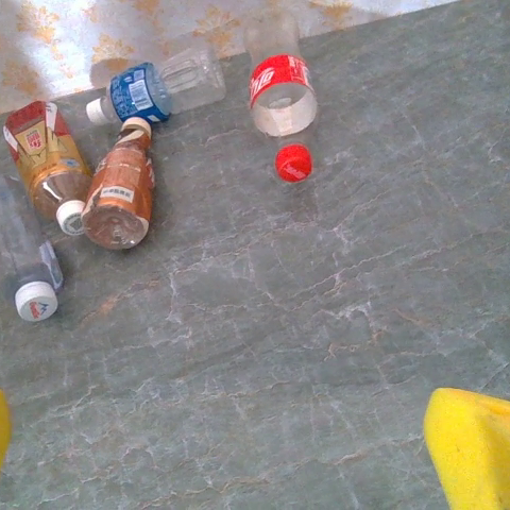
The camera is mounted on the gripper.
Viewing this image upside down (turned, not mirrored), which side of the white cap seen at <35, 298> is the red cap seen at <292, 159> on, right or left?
left
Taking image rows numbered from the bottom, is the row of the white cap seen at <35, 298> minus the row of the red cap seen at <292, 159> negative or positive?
negative
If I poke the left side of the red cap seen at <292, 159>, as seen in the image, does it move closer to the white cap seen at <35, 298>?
no
